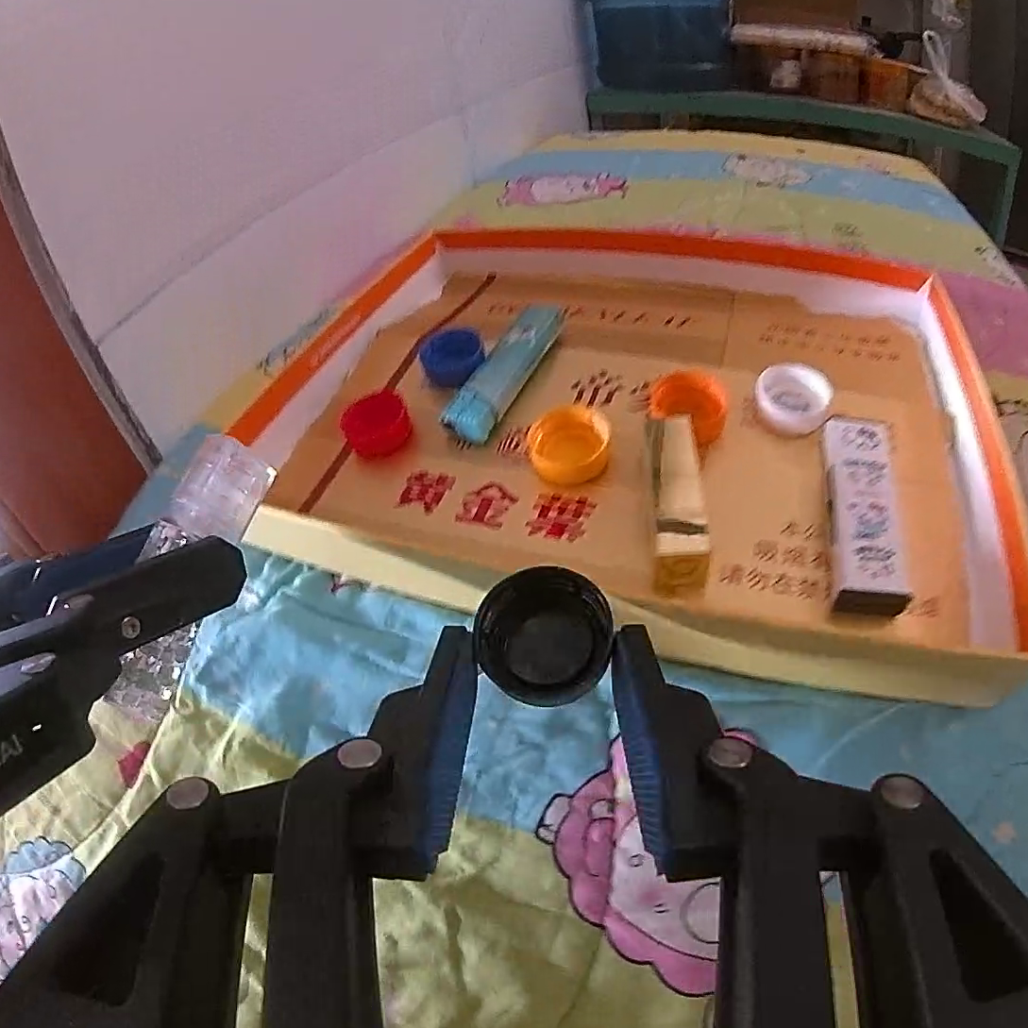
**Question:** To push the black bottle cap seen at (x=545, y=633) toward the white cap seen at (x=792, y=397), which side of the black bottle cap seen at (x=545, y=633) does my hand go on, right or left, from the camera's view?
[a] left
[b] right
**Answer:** [a] left

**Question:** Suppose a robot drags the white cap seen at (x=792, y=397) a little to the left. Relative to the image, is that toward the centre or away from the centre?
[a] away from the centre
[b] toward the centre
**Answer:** [b] toward the centre

